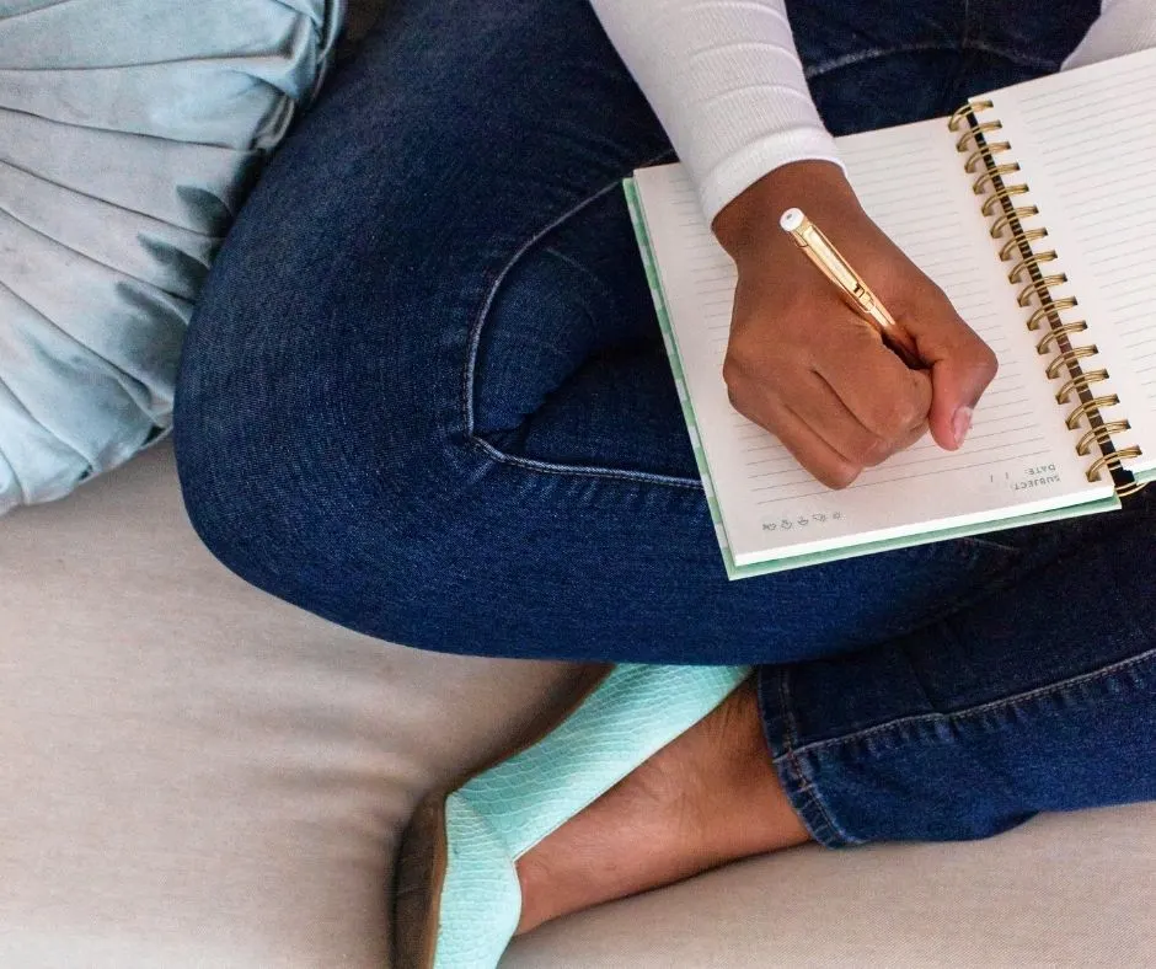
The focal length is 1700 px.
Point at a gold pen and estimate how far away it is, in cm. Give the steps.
Position in the image: (849, 283)
Opposite edges: (785, 212), (921, 365)
Size in pixels = √((921 − 785)² + (365 − 212)²) = 205 px
Physical size ≈ 8.0 cm
Distance = focal length × physical size / size in pixels = 1700 × 8.0 / 205 = 66.3 cm
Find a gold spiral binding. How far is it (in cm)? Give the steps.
Position in the image: (1043, 292)
Opposite edges: (965, 107), (1124, 491)
Size in pixels = √((1124 − 965)² + (491 − 107)²) = 416 px
Physical size ≈ 17.9 cm
Distance = focal length × physical size / size in pixels = 1700 × 17.9 / 416 = 73.1 cm
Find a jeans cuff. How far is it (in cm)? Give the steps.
Position in the image: (793, 764)
Opposite edges: (759, 668), (831, 847)
Size in pixels = √((831 − 759)² + (847 − 668)²) = 193 px
Physical size ≈ 9.7 cm
Distance = focal length × physical size / size in pixels = 1700 × 9.7 / 193 = 85.4 cm
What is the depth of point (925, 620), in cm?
83.8
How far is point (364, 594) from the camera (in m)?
0.813
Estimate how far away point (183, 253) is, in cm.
83.9
